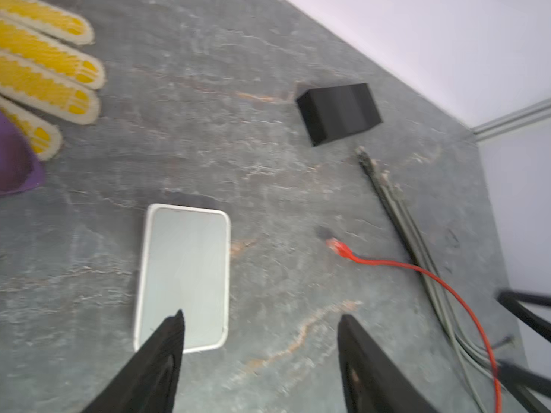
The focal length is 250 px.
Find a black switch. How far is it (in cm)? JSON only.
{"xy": [339, 111], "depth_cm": 34.4}
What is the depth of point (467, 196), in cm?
56.1
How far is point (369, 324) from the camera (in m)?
0.318
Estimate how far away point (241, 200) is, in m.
0.267
